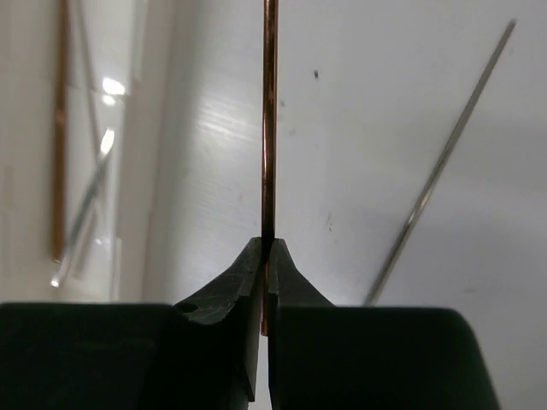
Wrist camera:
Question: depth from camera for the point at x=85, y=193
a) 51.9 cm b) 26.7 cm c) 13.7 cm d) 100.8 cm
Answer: b)

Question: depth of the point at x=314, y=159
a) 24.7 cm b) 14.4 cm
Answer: a)

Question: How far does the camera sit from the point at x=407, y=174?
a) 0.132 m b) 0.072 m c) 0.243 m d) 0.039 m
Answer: c)

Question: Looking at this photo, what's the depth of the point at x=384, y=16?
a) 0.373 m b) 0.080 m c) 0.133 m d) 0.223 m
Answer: d)

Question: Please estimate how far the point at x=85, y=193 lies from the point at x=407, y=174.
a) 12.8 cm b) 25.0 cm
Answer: b)

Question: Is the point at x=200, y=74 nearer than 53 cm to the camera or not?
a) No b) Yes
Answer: b)

